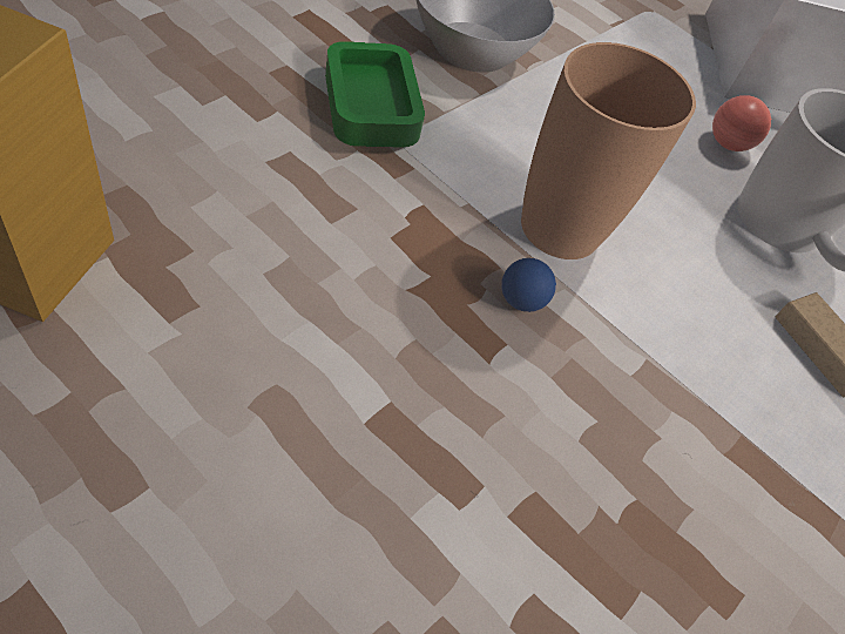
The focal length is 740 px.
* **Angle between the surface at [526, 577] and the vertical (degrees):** 90 deg
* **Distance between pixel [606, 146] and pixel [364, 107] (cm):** 18.7 cm
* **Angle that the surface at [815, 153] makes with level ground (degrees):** 90 deg
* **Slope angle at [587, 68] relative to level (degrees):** 90 deg
